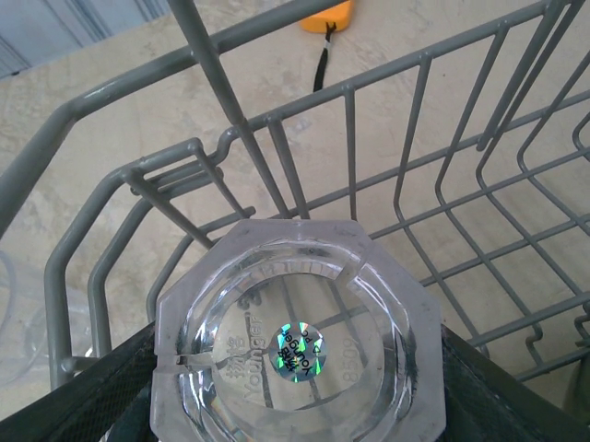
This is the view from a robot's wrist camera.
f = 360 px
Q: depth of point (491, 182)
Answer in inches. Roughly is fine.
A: 11 in.
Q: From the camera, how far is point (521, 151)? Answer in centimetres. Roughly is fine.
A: 23 cm.
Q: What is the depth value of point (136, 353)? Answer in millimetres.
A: 74 mm.
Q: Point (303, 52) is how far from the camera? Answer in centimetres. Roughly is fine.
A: 35 cm.
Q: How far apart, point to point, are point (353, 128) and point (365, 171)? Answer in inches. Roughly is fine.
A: 6 in.
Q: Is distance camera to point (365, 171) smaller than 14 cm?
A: Nope.
